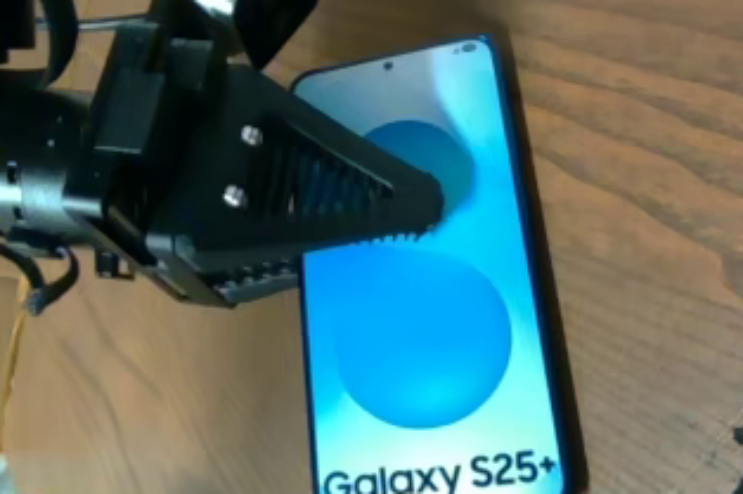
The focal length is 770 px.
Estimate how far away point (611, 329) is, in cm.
21.4
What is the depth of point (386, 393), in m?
0.231
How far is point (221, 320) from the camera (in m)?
0.427
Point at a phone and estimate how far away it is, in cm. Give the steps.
Location: (429, 362)
Opposite edges: (302, 298), (538, 273)
Size in the image = √((538 - 302)² + (298 - 273)²) = 237 px
True size ≈ 7.3 cm
Depth = focal length × true size / size in the image = 770 × 7.3 / 237 = 23.7 cm
